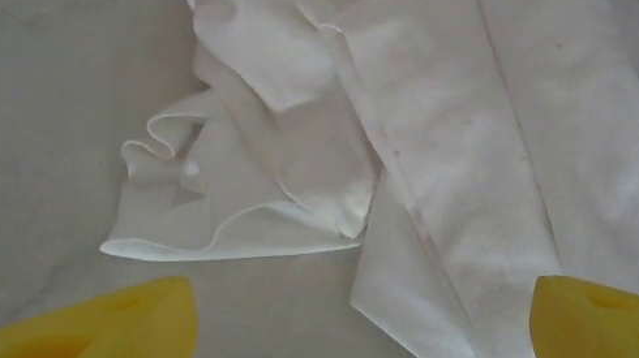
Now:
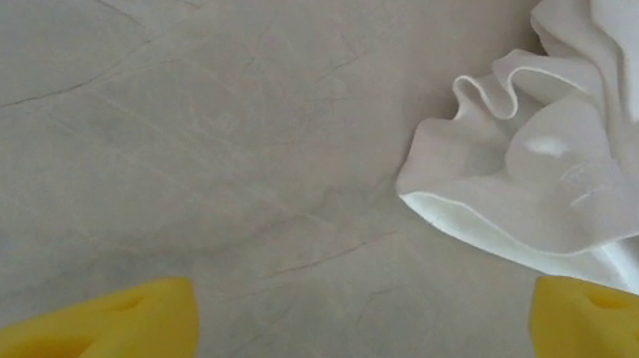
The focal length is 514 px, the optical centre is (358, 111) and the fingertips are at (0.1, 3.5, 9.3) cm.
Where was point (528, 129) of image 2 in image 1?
[187, 159]
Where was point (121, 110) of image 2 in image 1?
out of view
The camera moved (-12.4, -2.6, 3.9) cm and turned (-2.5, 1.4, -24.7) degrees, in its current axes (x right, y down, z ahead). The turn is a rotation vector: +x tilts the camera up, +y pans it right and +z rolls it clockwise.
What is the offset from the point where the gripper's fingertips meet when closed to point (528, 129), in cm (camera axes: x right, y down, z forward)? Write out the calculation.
Match in image 1: (187, 159)
Lens distortion: small
Without the rotation = (187, 159) rotated by (2.5, -1.4, 24.7) degrees = (174, 58)
Parallax in x = 174 - 528 = -354 px
Pixels from centre = 174 - 358 = -184 px
Depth = (focal length * move right - pixels from centre * move ahead) / parallax = (514 * (-12.4) - (-184) * 3.9) / (-354) = (-6373.6 - (-717.6)) / (-354) = -5656 / (-354) = 16.0 cm
Right of the camera = (x - centre x) * depth / focal length = (528 - 358) * 16.0 / 514 = 5.3 cm
Down from the camera = (y - centre y) * depth / focal length = (129 - 111) * 16.0 / 514 = 0.6 cm
From the fingertips = (right, down, depth) - fingertips = (5.3, 0.6, 16.0) - (0.1, 3.5, 9.3) = (5.2, -2.9, 6.7) cm
Would closing now pinch that exact spot? no
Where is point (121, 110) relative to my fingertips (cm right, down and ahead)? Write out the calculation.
Match in image 1: out of view, so can't triangulate
Depth ≈ 13.5 cm
Right of the camera = (x - centre x) * depth / focal length = (121 - 358) * 13.5 / 514 = -6.2 cm
Down from the camera = (y - centre y) * depth / focal length = (110 - 111) * 13.5 / 514 = 0.0 cm
From the fingertips = (right, down, depth) - fingertips = (-6.2, 0.0, 13.5) - (0.1, 3.5, 9.3) = (-6.3, -3.5, 4.2) cm
Would closing now pinch that exact spot? no
